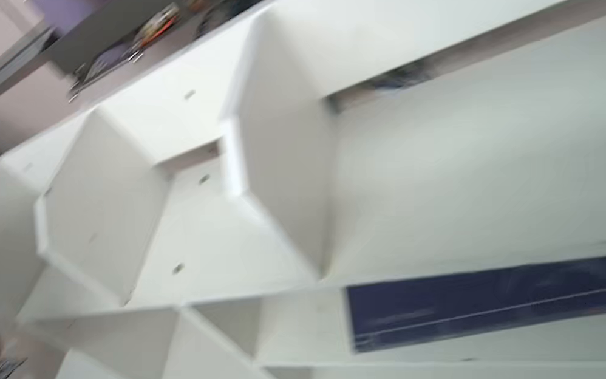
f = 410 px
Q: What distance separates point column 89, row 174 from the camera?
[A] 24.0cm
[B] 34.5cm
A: [B]
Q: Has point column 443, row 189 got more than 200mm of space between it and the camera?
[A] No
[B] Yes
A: [B]
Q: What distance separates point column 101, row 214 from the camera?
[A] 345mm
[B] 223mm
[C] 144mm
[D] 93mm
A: [A]
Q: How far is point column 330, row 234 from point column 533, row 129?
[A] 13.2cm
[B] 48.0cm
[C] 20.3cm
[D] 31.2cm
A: [A]
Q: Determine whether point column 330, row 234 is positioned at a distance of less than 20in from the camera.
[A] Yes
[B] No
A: [A]
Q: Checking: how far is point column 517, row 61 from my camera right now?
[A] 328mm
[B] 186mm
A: [A]
